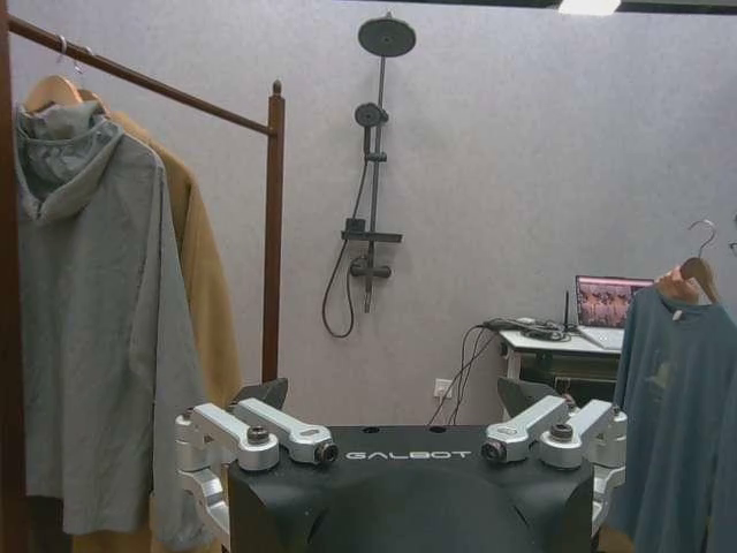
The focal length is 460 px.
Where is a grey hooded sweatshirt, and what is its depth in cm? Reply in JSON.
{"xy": [111, 371], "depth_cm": 74.4}
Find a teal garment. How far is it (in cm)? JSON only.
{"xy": [676, 379], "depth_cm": 105.3}
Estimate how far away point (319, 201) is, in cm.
216.6
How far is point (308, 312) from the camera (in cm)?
222.3
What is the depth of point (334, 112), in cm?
212.2
